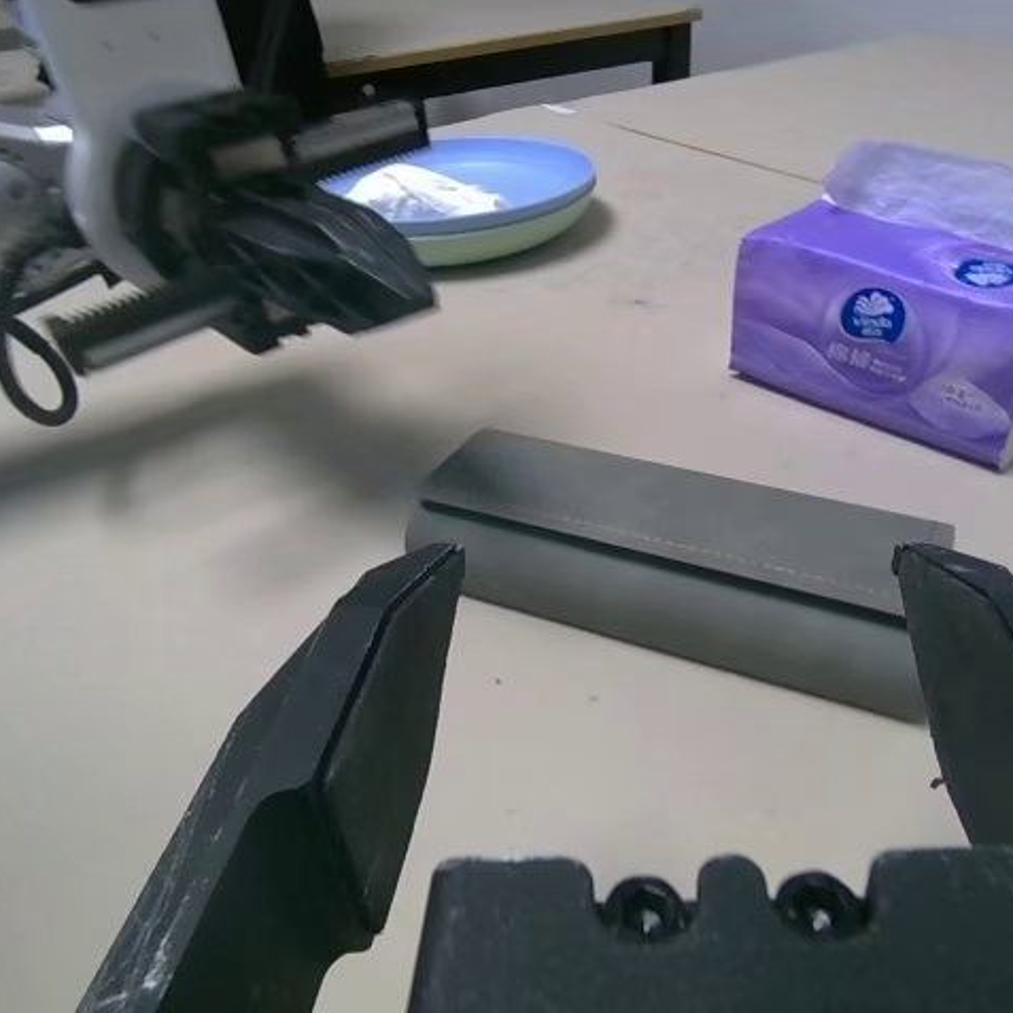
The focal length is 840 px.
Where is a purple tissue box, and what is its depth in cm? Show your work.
Pixel: (943, 338)
Opposite edges: (908, 437), (935, 230)
Size in pixels = √((935 - 908)² + (437 - 230)²) = 209 px
Real size ≈ 7.8 cm
Distance from the camera = focal length × real size / size in pixels = 840 × 7.8 / 209 = 31.3 cm
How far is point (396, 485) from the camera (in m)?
0.31
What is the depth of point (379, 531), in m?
0.29
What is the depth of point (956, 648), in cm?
10.5
